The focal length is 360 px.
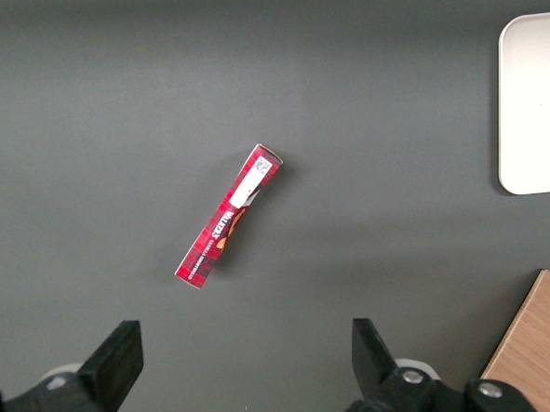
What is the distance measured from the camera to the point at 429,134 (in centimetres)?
55.0

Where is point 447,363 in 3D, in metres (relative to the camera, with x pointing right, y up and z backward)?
(0.299, -0.274, -0.628)

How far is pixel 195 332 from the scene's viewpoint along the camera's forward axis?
1.972 ft

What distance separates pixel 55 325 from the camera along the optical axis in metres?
0.595

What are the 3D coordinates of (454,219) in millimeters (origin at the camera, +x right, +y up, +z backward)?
(285, -22, -575)

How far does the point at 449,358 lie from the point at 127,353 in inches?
25.32

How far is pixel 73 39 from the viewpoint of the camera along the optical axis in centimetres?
51.9

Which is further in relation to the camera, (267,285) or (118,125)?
(267,285)

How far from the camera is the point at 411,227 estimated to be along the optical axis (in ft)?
1.888

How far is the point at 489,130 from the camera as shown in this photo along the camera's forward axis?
552 millimetres

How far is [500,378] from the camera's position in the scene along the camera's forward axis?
60.3 cm

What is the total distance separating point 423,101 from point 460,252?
24.7cm

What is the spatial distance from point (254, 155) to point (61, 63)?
0.324 metres

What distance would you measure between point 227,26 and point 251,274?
1.242 ft

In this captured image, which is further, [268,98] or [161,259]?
[161,259]

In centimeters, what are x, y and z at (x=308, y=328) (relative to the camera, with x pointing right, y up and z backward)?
(5.6, -20.6, -60.5)

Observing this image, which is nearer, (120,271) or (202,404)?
(120,271)

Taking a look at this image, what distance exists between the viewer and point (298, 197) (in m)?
0.564

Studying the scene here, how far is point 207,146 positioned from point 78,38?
0.241 metres

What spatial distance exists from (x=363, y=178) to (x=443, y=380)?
0.412 meters

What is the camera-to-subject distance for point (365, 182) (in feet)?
1.840
